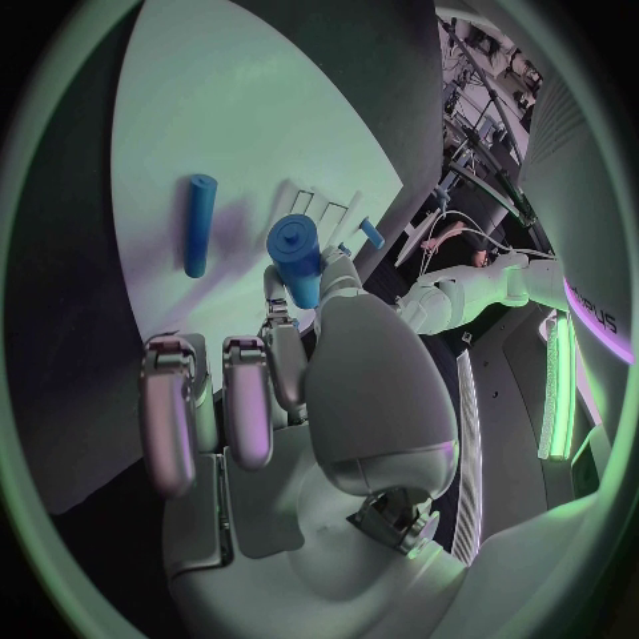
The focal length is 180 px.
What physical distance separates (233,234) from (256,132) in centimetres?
6.2

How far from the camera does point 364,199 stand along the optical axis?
0.219 metres

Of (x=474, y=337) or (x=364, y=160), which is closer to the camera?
(x=364, y=160)

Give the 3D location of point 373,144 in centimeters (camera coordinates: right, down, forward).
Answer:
(6.3, -15.1, 15.2)

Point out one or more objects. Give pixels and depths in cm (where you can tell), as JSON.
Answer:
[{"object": "blue cylinder", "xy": [199, 224], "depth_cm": 8.2}, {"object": "board", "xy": [226, 108]}]

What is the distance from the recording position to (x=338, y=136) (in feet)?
0.389

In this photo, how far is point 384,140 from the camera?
0.518ft

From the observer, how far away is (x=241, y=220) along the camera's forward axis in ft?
0.385

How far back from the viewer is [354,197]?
0.202 meters

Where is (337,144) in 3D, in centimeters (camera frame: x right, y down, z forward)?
(1.9, -11.9, 12.4)

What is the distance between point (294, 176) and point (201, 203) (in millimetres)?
76

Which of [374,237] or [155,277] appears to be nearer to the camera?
[155,277]

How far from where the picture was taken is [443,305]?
0.315 meters

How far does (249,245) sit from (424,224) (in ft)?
5.396

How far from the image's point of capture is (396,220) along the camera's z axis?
43.0 cm

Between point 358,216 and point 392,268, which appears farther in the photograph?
point 392,268

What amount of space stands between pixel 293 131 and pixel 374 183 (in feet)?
0.524

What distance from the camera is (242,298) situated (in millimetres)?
187
